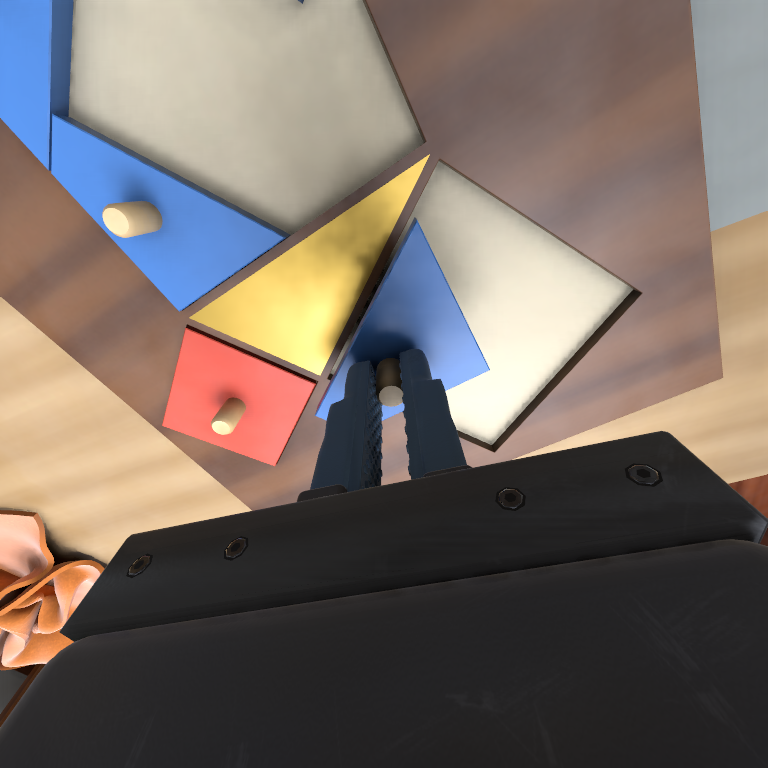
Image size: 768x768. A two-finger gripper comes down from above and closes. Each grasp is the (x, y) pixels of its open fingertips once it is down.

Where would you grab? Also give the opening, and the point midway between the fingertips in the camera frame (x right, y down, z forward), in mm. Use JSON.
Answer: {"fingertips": [[127, 171], [164, 256]], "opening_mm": 35, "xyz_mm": [-109, -77, 156]}

